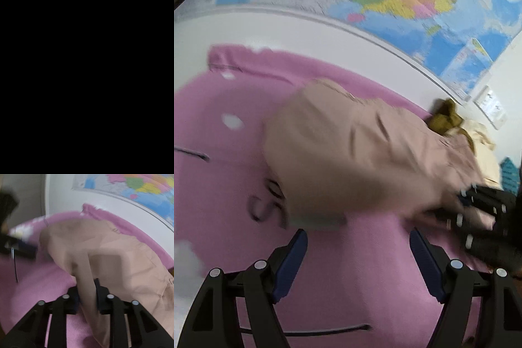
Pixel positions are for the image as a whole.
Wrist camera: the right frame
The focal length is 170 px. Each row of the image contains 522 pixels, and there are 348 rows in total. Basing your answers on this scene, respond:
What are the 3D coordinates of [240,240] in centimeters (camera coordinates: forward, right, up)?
(10.1, -7.9, -4.6)

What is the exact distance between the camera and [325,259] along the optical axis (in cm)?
12.5

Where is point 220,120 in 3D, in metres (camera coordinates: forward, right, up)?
(0.161, -0.157, 0.068)

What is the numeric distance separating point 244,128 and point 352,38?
0.299 metres

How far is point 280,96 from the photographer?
0.266m

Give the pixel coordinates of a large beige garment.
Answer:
(357, 156)

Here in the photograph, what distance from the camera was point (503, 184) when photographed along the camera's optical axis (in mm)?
699

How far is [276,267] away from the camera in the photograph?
69 mm

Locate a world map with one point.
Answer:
(440, 28)

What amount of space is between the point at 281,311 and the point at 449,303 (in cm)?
10.6

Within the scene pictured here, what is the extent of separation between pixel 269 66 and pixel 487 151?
67.8cm

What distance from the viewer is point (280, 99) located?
257 mm

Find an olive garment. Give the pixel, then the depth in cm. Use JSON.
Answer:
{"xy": [443, 117], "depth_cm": 42.0}

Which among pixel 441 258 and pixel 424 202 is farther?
pixel 424 202

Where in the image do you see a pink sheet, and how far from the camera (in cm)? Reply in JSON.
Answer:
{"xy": [218, 189], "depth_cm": 11.3}

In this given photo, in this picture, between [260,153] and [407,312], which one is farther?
[260,153]

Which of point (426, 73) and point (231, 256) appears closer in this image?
point (231, 256)

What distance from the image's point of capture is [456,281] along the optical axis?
0.049 m

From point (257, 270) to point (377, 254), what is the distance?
11.1 cm

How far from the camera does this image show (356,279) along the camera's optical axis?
12.2 cm

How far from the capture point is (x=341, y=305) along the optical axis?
0.103 m
